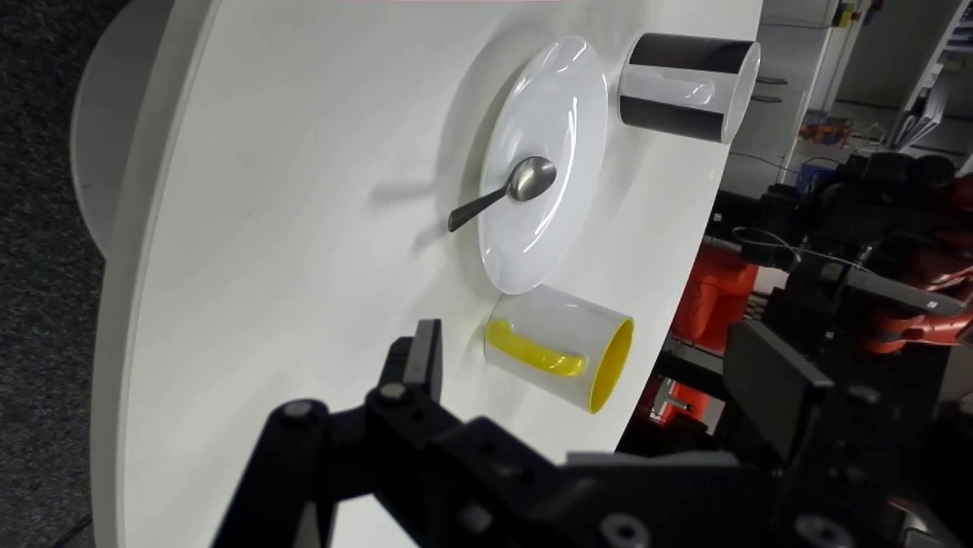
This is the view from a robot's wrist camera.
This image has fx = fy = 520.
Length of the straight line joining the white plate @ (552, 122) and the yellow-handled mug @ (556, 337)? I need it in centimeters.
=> approximately 16.0cm
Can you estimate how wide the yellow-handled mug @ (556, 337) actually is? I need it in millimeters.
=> approximately 76mm
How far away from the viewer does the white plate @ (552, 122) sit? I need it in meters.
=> approximately 0.387m
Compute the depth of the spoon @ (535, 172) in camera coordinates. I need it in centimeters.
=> approximately 37.4cm
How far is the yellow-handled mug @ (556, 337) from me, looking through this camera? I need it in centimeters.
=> approximately 39.1cm
